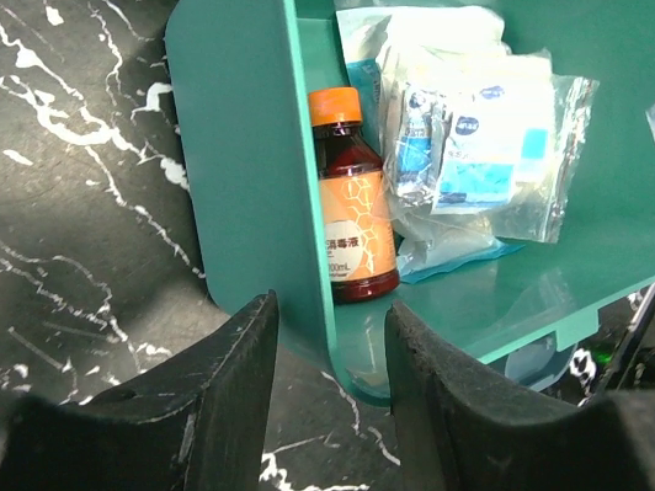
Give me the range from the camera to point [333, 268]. 20.7 centimetres.
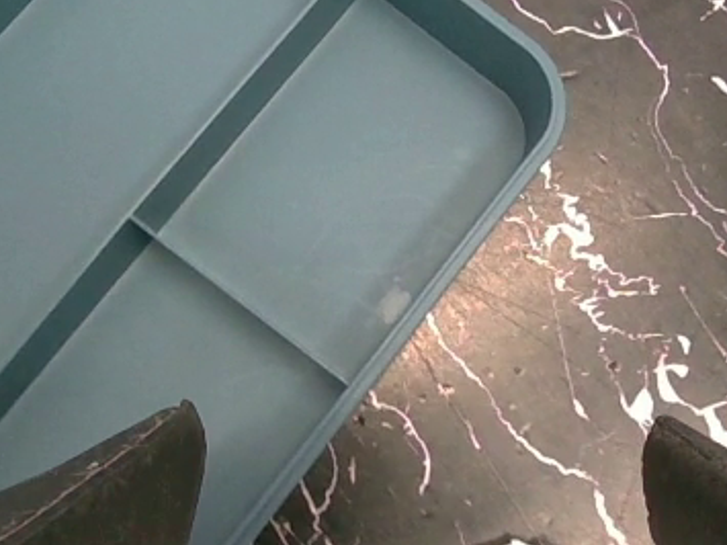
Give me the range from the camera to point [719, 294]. 24.4 centimetres.
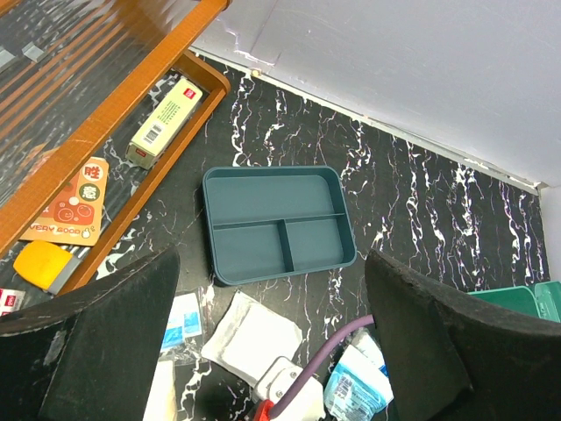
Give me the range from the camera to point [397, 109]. 63.3 centimetres.
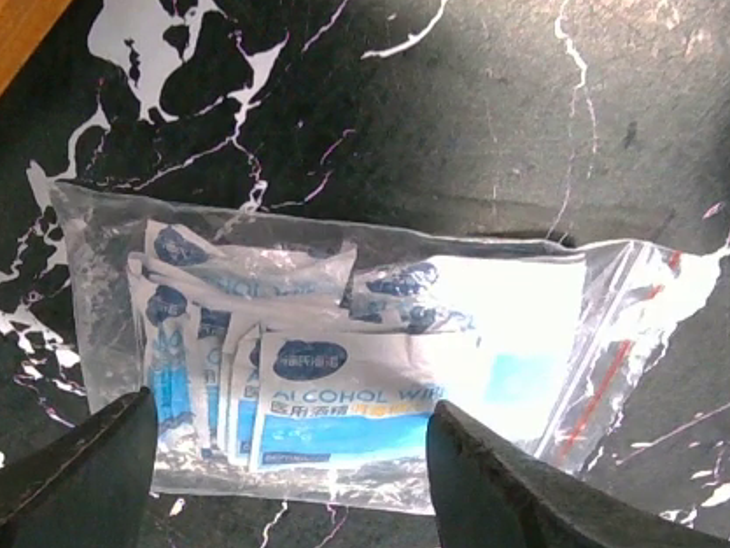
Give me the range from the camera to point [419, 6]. 12.3 centimetres.
